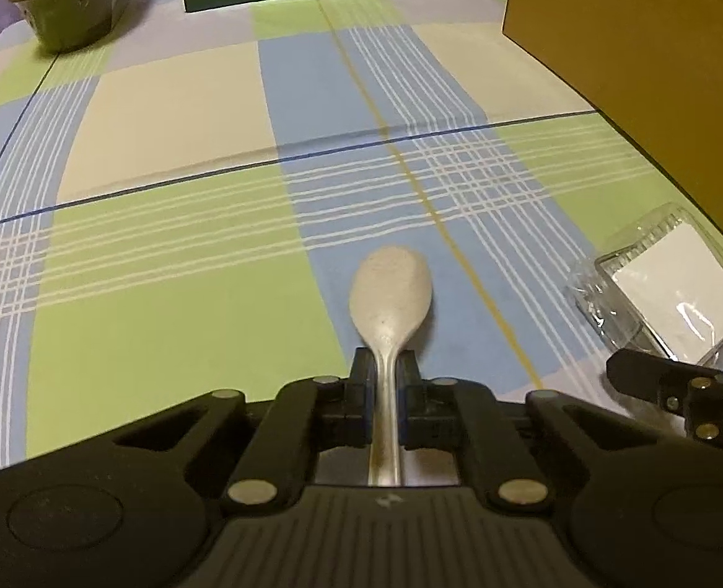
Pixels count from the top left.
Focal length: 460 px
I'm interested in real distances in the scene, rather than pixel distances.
The straight-line distance between point (19, 422) and point (657, 281) is 286 mm.
A string stretched from point (273, 453) to point (564, 426) would measure 53 mm.
Between point (533, 128) and point (155, 218), the distance is 252 mm.
In camera coordinates, point (564, 426) has a depth of 79 mm.
Of point (186, 254) and point (533, 128), the lower depth value goes to point (186, 254).
Point (657, 281) lies at roughly 170 mm from the camera.
From the look of it, point (273, 453) is 75 mm from the camera.
